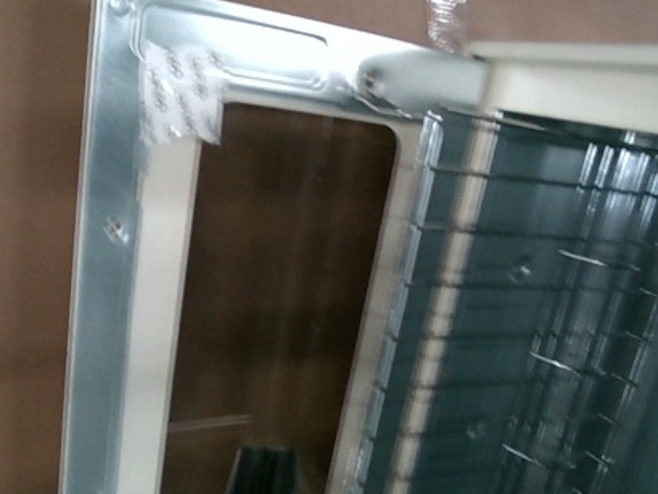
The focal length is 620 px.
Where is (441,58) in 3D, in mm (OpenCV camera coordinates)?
(49, -83, 274)

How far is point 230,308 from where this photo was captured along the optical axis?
302mm

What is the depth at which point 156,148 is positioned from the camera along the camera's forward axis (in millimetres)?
234

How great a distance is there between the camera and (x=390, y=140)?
12.50 inches

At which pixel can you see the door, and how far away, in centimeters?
(123, 292), 24.5 centimeters

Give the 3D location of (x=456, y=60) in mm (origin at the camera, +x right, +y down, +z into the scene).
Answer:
(56, -82, 276)

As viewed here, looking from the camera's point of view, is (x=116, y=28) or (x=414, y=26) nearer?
(x=116, y=28)

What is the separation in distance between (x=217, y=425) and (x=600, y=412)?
0.233m

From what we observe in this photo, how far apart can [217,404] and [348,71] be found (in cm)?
17.5

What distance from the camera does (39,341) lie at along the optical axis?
26.4 cm

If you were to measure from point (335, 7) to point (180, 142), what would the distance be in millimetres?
103

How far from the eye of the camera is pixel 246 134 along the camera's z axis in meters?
0.281

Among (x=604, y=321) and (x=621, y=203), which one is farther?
(x=604, y=321)

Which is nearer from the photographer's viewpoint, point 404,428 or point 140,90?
point 140,90

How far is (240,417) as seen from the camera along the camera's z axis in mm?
323

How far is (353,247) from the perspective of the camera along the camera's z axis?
0.325 m

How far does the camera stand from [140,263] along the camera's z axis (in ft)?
0.805

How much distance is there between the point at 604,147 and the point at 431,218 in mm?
95
